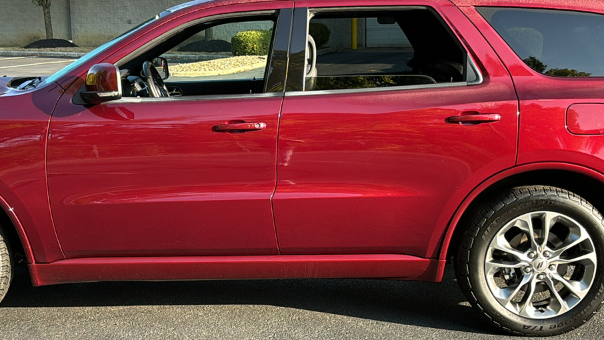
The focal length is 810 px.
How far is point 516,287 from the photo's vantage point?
4.24 metres

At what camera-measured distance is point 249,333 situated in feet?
14.0

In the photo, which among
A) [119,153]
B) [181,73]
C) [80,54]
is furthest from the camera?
[80,54]

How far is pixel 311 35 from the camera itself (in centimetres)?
421

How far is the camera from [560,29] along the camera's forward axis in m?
4.24

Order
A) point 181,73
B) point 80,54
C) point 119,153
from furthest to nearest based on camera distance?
point 80,54 > point 181,73 > point 119,153

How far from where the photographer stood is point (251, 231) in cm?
412

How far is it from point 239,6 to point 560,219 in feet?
6.46

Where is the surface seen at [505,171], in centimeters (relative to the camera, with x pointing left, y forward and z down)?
(-101, 412, 1)

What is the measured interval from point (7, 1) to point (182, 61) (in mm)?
34470

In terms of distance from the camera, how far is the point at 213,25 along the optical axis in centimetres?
430

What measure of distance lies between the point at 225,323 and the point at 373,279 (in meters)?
1.03

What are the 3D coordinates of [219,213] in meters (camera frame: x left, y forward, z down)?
(0.42, 4.08, 0.22)

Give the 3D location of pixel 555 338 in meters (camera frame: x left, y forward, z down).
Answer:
(-1.31, 4.27, 0.87)

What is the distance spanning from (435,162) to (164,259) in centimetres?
146

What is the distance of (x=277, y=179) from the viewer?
4.06 m

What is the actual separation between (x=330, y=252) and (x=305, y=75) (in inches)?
36.0

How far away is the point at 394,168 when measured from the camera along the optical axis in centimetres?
408

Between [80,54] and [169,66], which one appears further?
[80,54]

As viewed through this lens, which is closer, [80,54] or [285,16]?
[285,16]

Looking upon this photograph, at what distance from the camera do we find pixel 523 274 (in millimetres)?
4258

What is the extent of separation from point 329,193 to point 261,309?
0.94 meters
